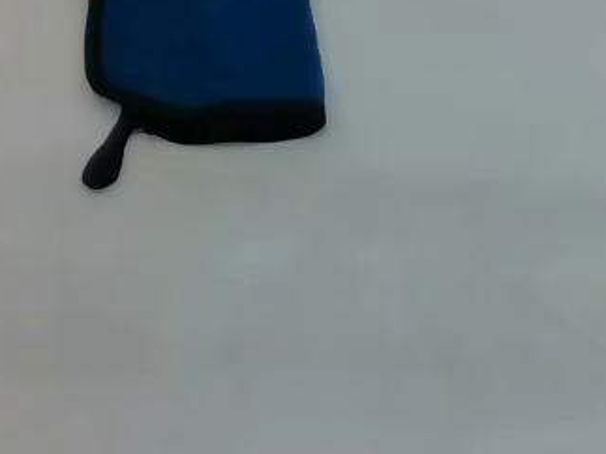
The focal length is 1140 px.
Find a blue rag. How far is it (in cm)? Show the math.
Position in the image: (201, 36)
Edge pixels: (87, 69), (319, 57)
Size in the image = √((319 − 87)² + (69 − 57)²) = 232 px
True size ≈ 11.3 cm
Depth = focal length × true size / size in the image = 1140 × 11.3 / 232 = 55.5 cm
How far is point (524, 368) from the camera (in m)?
0.500
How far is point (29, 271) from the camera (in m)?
0.509
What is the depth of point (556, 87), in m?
0.574
